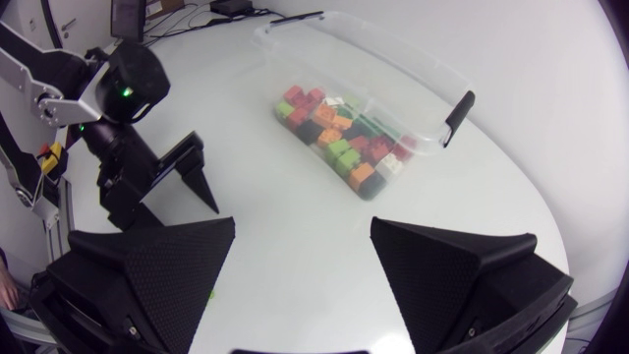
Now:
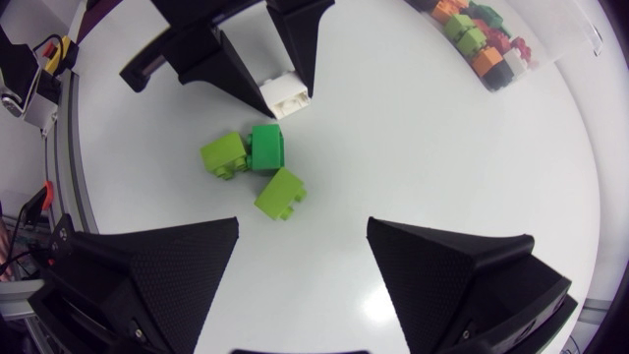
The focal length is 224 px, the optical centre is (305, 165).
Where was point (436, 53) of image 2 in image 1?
[315, 182]
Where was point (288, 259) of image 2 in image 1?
[209, 330]
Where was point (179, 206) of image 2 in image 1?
hidden
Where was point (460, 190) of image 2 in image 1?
[327, 287]
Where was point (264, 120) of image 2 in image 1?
hidden
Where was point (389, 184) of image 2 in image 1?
[267, 287]
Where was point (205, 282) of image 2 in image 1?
on the gripper
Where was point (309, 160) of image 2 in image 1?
hidden
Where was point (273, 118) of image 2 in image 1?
hidden
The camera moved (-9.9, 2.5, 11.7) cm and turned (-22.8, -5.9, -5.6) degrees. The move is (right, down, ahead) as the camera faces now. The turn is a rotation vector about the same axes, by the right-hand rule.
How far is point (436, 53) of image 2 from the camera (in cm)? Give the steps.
In image 1: (315, 182)
Lens distortion: too large to triangulate
Estimated depth ≈ 20.3 cm
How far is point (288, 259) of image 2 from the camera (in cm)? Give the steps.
In image 1: (209, 330)
Lens distortion: too large to triangulate
Estimated depth ≈ 16.6 cm
